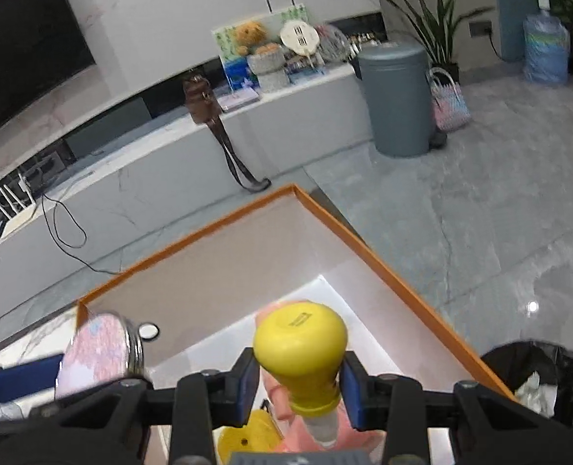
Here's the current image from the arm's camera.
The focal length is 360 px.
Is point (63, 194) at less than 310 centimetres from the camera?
yes

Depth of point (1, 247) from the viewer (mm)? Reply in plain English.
The depth of point (1, 247) is 1193 millimetres.

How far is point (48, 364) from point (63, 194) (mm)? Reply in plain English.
Point (48, 364) and point (63, 194) are 1349 millimetres apart.

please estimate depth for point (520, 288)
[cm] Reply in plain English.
Seen from the camera, point (520, 288) lies at a depth of 71.8 centimetres.

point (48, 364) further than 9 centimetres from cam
yes

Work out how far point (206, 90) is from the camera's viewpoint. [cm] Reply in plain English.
Seen from the camera, point (206, 90) lies at a depth of 122.4 centimetres.

